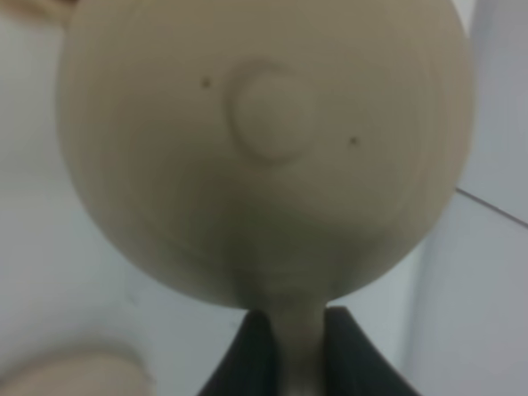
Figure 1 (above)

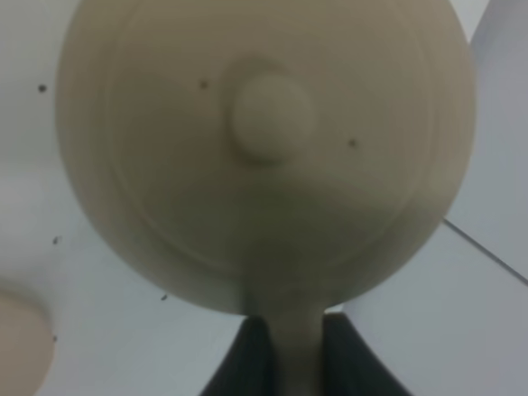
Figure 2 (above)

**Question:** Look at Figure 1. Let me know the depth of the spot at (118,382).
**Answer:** 11.7 inches.

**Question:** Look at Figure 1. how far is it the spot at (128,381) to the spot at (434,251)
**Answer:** 13.1 inches.

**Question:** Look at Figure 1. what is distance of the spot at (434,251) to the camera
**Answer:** 20.6 inches.

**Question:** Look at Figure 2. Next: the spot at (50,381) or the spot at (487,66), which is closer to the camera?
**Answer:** The spot at (50,381).

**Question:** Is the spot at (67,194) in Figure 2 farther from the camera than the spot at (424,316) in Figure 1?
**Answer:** No.

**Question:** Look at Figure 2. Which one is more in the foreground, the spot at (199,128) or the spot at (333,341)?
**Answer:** The spot at (333,341).

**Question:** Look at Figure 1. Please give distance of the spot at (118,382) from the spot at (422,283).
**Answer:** 13.8 inches.

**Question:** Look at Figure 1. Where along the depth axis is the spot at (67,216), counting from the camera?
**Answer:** 9.5 inches.

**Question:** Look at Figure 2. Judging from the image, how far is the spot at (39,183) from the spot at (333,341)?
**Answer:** 6.5 inches.

